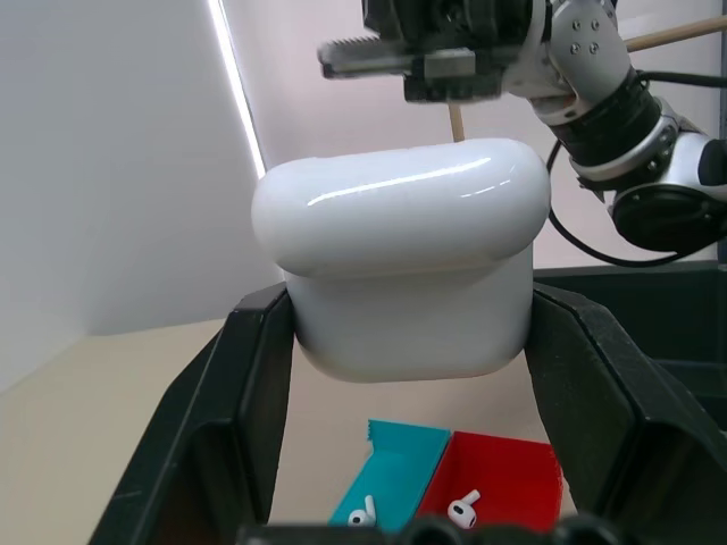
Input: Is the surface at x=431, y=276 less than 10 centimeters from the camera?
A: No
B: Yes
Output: B
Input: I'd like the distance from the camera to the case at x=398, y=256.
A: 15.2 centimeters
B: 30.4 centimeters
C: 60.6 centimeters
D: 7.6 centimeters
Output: D
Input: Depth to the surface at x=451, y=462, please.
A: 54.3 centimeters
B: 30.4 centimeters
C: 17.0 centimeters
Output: B
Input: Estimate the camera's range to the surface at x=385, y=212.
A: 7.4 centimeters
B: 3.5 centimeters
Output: A
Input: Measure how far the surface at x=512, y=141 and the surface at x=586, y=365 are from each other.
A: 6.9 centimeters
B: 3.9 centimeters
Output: B
